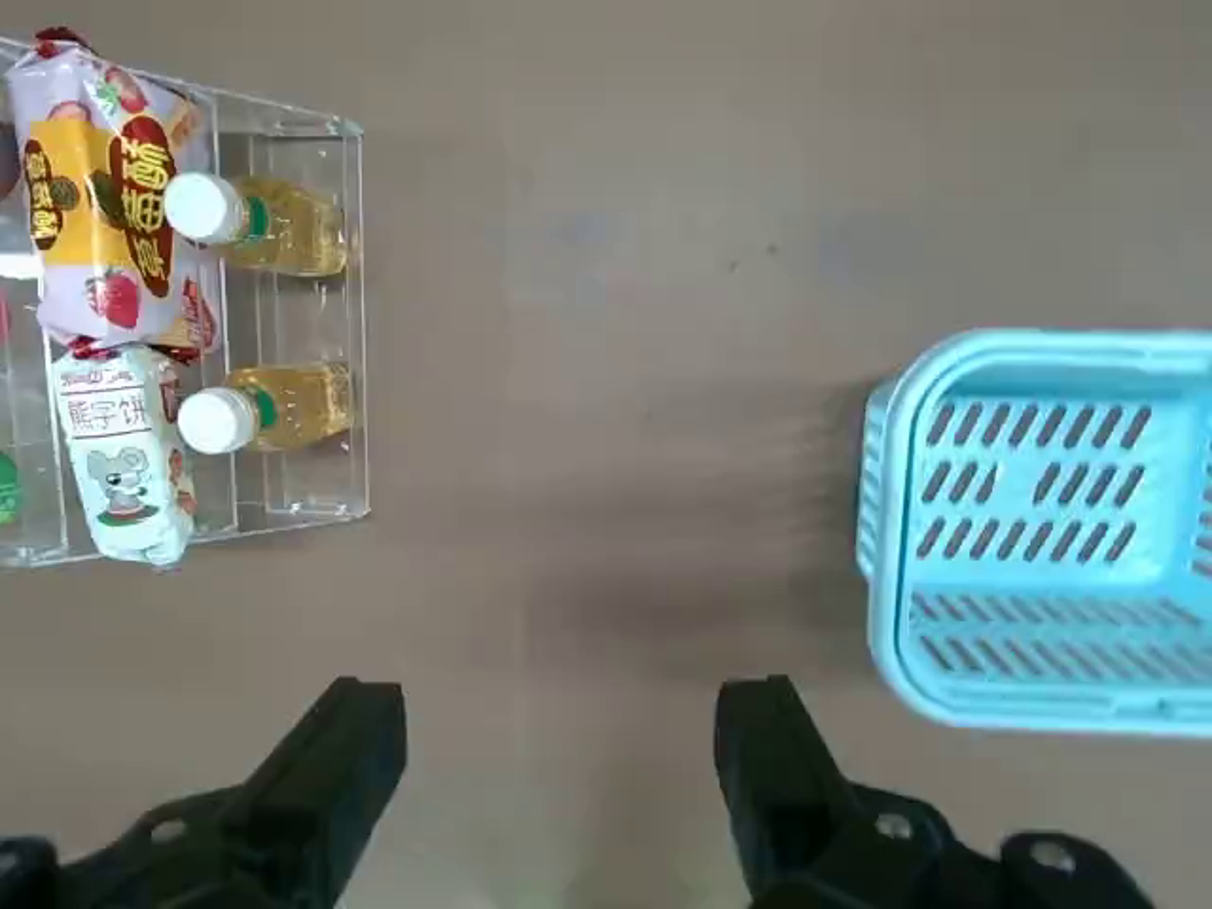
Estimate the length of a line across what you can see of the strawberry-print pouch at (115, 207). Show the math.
Actual size ≈ 15.9 cm
Edge pixels: (104, 61), (126, 341)
Size in pixels = √((126 - 104)² + (341 - 61)²) = 281 px
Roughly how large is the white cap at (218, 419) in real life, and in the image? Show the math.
Actual size ≈ 4.0 cm
Edge pixels: (218, 389), (218, 453)
Size in pixels = 453 - 389 = 64 px
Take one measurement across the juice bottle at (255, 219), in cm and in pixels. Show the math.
Actual size ≈ 6.1 cm
Edge pixels: (248, 267), (263, 176)
Size in pixels = √((263 - 248)² + (267 - 176)²) = 92 px
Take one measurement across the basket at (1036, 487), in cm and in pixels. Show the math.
Actual size ≈ 23.4 cm
Edge pixels: (1033, 332), (1033, 730)
Size in pixels = 730 - 332 = 398 px
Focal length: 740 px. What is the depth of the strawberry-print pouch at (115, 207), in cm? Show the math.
Depth = focal length · actual size / size in pixels = 740 · 15.9 / 281 = 41.9 cm
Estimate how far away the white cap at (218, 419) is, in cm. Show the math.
Depth = focal length · actual size / size in pixels = 740 · 4.0 / 64 = 46.2 cm
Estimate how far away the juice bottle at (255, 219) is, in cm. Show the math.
Depth = focal length · actual size / size in pixels = 740 · 6.1 / 92 = 49.1 cm
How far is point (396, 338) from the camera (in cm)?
59.6
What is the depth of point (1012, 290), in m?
0.567
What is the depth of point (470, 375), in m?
0.598
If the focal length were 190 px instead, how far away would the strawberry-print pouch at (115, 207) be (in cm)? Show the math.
Depth = focal length · actual size / size in pixels = 190 · 15.9 / 281 = 10.8 cm
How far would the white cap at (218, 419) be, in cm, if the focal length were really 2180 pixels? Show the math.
Depth = focal length · actual size / size in pixels = 2180 · 4.0 / 64 = 136.2 cm
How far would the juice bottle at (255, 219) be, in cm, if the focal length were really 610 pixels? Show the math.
Depth = focal length · actual size / size in pixels = 610 · 6.1 / 92 = 40.4 cm
